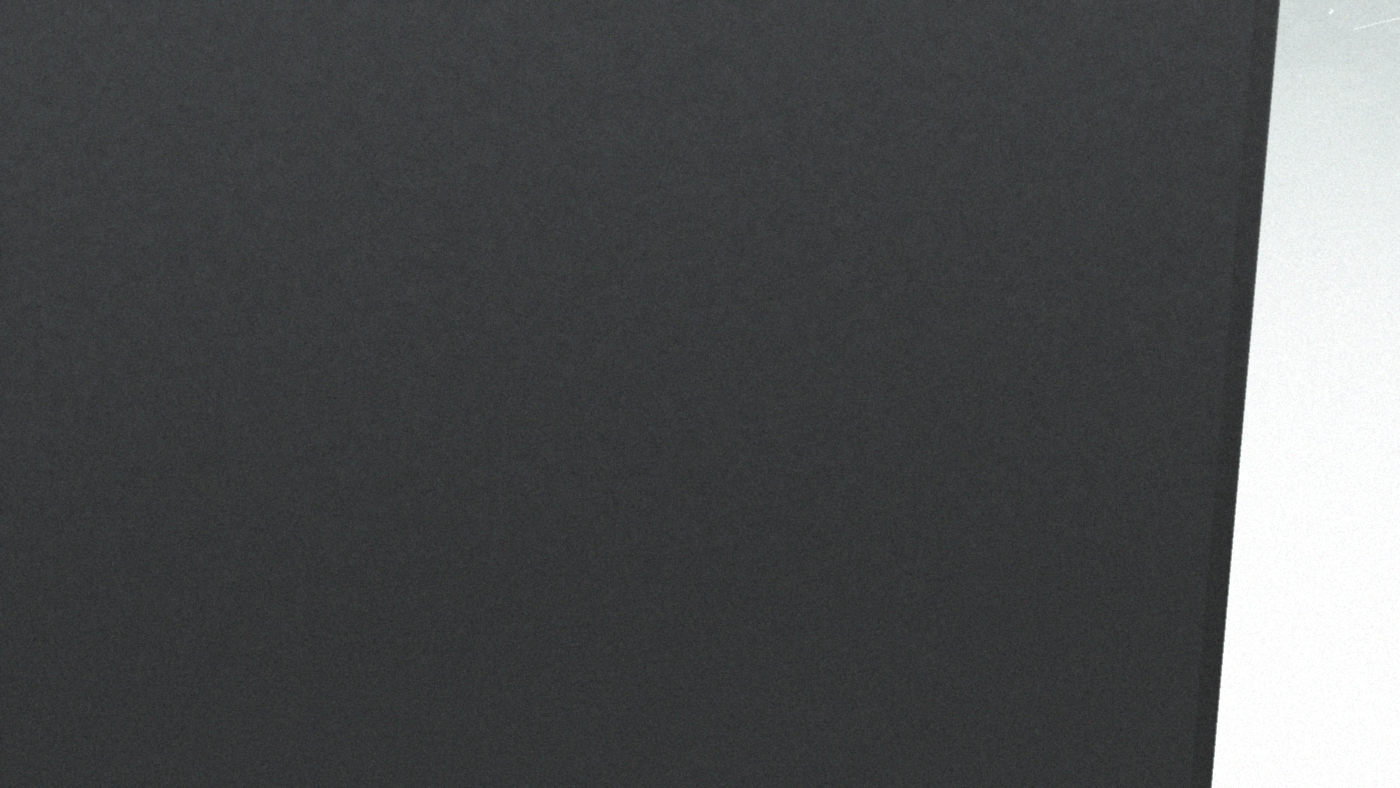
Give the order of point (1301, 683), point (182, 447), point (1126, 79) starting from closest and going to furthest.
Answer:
point (1126, 79)
point (182, 447)
point (1301, 683)

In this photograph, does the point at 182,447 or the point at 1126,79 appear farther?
the point at 182,447

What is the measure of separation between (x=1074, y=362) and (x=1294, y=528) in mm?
657

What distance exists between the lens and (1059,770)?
0.387 meters

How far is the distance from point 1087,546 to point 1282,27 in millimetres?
905

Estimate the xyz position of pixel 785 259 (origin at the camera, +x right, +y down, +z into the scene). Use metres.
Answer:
(0.009, -0.013, 0.351)

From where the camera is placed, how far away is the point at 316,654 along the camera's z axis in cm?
38.2

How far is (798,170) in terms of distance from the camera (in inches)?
13.58

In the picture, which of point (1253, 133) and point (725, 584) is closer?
point (1253, 133)

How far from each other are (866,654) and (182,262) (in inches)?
3.36

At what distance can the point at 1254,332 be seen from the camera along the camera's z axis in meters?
1.083

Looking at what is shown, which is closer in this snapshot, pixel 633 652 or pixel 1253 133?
pixel 1253 133

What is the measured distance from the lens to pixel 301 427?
0.365 metres

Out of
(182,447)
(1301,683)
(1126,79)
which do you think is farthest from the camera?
(1301,683)

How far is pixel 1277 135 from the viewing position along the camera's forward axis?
1.184 m

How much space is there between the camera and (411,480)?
0.368 metres

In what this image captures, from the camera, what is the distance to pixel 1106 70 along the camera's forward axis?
13.28 inches

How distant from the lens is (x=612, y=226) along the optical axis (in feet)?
1.146

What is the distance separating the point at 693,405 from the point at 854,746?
0.048 meters

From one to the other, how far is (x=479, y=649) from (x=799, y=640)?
3.5cm

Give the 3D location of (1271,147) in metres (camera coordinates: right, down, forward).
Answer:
(0.192, -0.083, 1.177)

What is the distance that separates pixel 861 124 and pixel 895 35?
0.034 feet

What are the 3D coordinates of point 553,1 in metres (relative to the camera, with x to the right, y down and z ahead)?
(-0.014, -0.038, 0.335)
